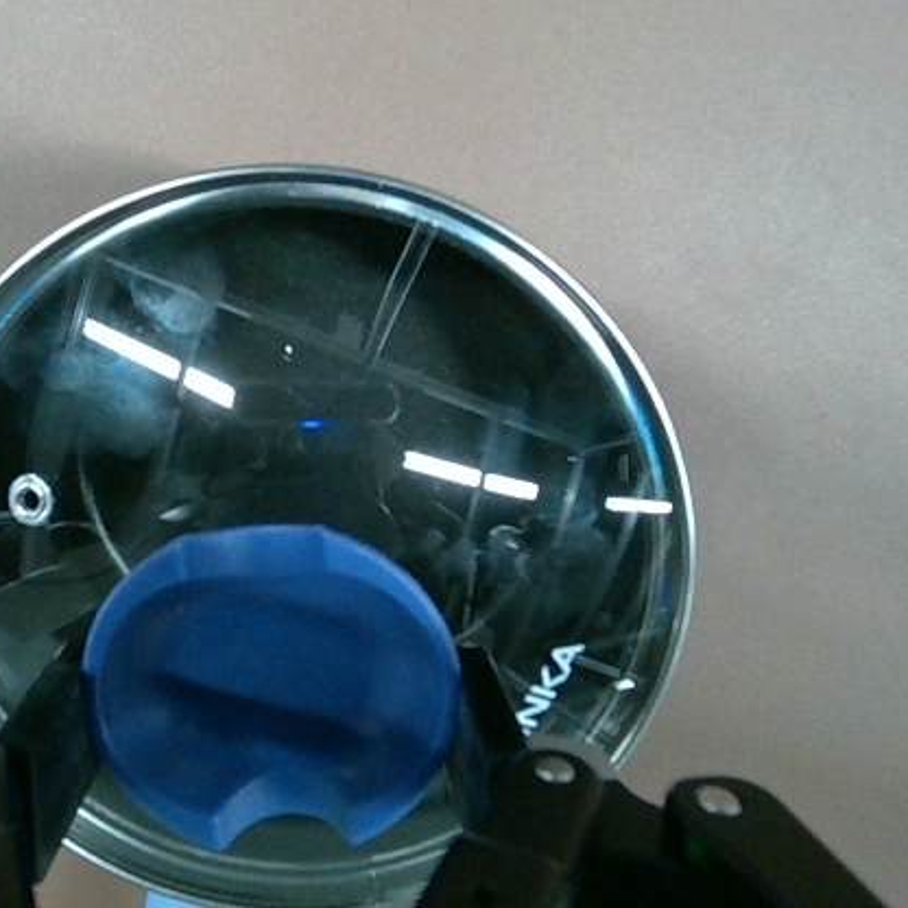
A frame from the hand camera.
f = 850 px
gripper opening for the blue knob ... 0.060 m
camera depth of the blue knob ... 0.140 m
